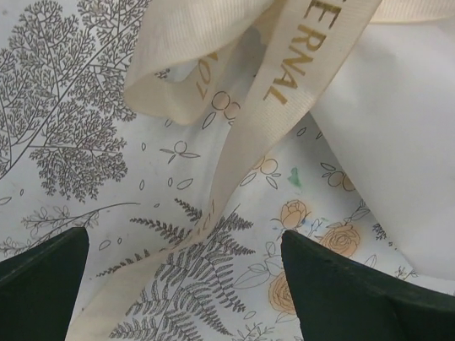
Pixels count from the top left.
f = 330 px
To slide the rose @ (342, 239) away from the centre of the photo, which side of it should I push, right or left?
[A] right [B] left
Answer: B
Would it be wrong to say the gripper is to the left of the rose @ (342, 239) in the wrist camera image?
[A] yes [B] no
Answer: B
